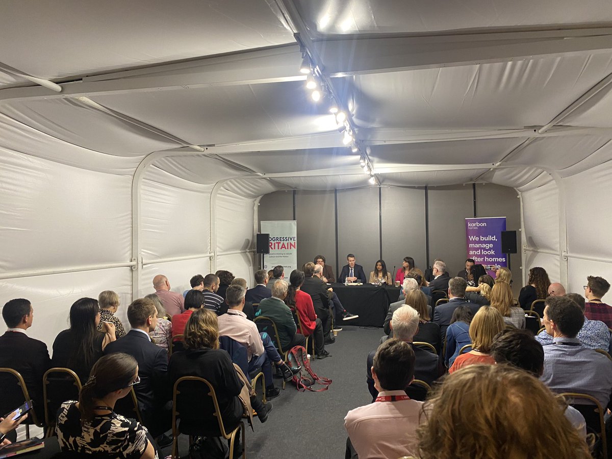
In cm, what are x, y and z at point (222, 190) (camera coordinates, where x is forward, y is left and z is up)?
(796, 174, 80)

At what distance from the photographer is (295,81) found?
3.03 meters

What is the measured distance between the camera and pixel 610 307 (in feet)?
11.9

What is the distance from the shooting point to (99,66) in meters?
2.63

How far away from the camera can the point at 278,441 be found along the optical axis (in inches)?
123

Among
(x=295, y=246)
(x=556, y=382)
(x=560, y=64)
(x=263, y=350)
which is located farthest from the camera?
(x=295, y=246)

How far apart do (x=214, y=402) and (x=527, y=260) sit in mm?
8024

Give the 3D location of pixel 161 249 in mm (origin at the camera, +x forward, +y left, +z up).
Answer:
(5684, 2144, -291)

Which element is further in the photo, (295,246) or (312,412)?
(295,246)

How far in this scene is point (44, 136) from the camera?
11.6ft

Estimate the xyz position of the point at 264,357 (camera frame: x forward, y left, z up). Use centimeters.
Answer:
(376, 40, -125)

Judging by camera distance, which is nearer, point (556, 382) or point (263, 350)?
point (556, 382)

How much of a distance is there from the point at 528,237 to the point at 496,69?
6487 mm

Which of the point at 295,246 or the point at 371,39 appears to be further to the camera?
the point at 295,246

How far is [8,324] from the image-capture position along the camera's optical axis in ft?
8.84

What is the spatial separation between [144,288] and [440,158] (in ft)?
15.9

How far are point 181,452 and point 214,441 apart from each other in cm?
60

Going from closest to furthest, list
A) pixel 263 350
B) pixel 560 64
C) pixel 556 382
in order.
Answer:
pixel 556 382, pixel 560 64, pixel 263 350

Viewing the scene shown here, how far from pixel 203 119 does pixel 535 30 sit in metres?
2.89

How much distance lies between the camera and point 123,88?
9.11ft

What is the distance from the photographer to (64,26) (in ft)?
6.66

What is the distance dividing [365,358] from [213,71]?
420cm

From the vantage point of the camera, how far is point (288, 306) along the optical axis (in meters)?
4.92
